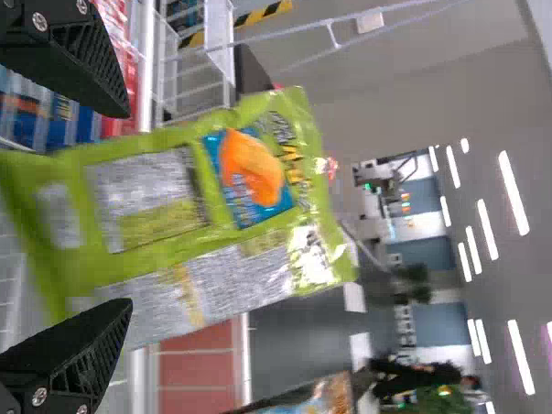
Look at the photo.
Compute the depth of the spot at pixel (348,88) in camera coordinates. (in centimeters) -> About 167.6 centimeters.
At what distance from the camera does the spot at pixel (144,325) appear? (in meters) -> About 0.208 meters.
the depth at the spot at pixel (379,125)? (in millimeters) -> About 1935 millimeters.
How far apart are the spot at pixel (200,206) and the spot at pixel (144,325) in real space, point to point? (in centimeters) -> About 7.7 centimeters.
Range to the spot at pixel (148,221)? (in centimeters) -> About 20.7 centimeters.
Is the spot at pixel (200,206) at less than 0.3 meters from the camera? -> Yes.
